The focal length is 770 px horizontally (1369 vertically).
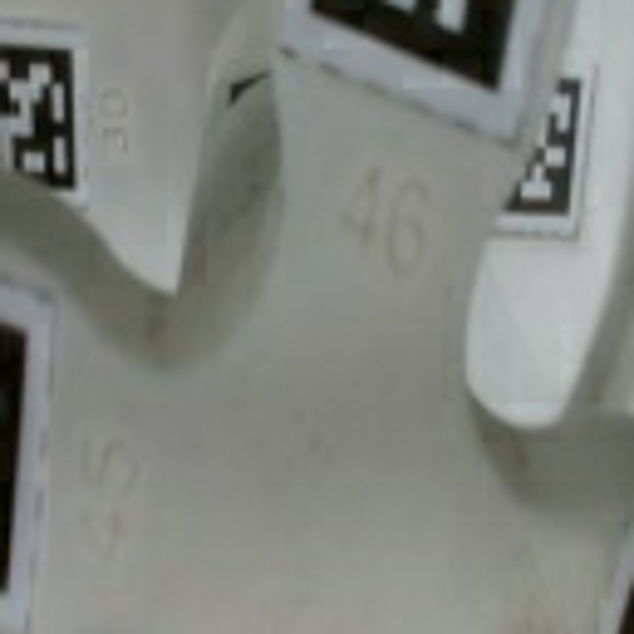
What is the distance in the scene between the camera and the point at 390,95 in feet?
0.259

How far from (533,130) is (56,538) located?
5.9 centimetres

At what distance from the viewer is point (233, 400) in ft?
0.290

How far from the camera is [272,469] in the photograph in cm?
9.0

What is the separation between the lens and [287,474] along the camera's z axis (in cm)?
9.1

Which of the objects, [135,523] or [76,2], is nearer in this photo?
[135,523]

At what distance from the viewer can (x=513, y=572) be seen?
9.5 cm

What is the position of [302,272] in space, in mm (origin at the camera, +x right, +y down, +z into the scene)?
(-2, -3, 85)

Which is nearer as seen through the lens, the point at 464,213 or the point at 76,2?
the point at 464,213

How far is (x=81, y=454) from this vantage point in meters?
0.087

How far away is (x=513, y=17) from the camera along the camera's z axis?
0.255 ft

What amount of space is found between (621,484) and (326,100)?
0.147ft

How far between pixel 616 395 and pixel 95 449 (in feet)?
0.530

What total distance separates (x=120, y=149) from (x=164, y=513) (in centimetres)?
11.2

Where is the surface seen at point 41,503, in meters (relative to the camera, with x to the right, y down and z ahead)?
(-0.031, 0.012, 0.088)

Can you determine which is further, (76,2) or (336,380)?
(76,2)

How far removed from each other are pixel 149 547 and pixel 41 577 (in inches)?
0.50

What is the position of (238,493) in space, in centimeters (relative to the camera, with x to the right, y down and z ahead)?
(-0.9, 1.2, 9.1)

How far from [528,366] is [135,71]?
114 millimetres

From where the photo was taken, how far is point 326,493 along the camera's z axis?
0.301 feet

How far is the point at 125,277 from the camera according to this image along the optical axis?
0.299 ft
